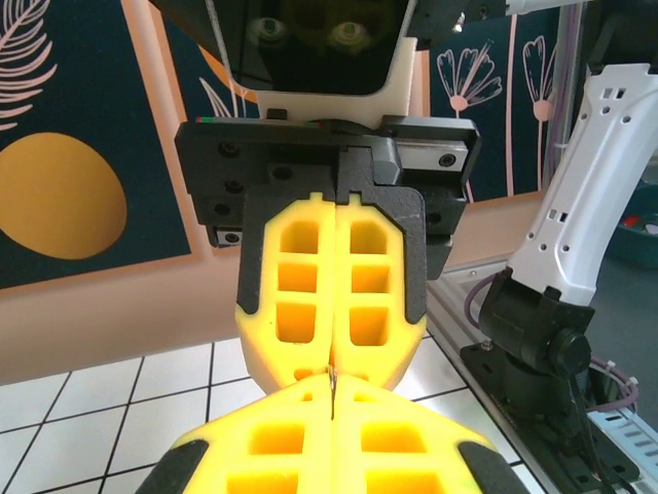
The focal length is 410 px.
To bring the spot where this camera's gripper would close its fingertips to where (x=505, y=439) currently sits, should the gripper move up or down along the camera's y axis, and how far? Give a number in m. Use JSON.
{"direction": "down", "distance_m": 0.154}

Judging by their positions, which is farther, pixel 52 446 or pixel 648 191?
pixel 648 191

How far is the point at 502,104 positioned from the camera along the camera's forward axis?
0.630m

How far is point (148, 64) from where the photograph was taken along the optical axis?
0.520 meters

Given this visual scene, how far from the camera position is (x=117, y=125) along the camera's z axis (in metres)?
0.540

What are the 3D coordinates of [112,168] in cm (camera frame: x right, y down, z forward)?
(-29.7, -11.2, 55.9)

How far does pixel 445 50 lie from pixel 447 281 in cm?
35.4

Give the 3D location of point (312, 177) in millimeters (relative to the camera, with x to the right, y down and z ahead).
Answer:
(-5, -22, 123)

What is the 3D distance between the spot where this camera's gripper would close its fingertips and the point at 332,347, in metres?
0.014

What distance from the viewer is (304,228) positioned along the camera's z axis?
0.383 ft

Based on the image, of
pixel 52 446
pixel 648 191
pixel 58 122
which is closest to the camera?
pixel 52 446

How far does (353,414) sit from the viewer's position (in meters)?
0.073

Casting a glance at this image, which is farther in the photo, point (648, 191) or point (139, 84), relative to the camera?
point (648, 191)

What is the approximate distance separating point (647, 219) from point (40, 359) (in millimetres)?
1087

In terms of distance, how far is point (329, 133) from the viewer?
0.429 ft

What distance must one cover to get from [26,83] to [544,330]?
0.643 meters

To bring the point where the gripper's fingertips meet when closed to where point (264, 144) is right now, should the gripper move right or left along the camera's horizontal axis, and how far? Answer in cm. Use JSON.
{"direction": "left", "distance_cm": 2.1}

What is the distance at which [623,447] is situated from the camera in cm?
37.7

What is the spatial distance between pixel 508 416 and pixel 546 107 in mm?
490

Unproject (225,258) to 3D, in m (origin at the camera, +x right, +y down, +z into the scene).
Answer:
(-0.160, 0.015, 0.641)

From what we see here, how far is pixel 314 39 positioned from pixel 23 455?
1.824ft

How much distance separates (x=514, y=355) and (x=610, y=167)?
17.7 centimetres

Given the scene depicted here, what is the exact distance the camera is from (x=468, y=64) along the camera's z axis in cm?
59.6

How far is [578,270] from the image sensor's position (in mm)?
333

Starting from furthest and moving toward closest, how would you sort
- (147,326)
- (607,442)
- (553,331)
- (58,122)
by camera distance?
(147,326)
(58,122)
(607,442)
(553,331)

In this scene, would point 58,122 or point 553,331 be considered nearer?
point 553,331

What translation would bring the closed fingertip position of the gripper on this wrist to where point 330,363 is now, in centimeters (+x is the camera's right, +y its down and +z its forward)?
(-0.1, -0.5, 1.0)
